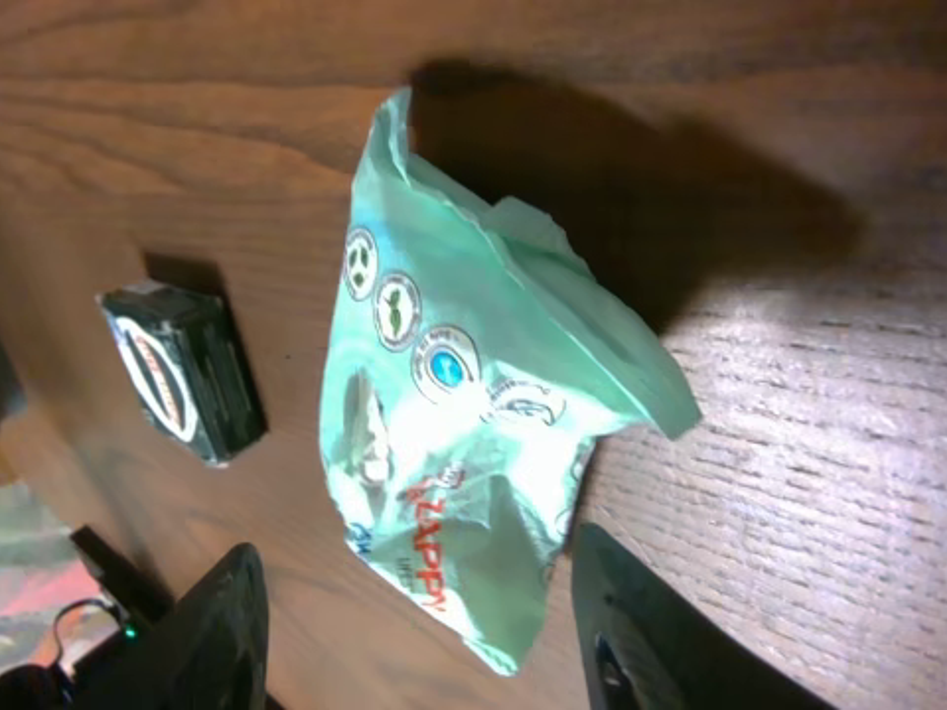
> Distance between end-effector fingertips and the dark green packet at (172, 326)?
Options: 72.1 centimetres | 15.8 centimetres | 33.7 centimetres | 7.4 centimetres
15.8 centimetres
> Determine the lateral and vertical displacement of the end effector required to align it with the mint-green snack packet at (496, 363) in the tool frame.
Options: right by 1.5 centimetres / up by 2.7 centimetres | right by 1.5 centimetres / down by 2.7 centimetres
right by 1.5 centimetres / up by 2.7 centimetres
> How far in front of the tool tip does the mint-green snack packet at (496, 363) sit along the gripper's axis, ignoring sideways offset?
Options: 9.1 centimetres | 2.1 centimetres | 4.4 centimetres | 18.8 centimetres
2.1 centimetres
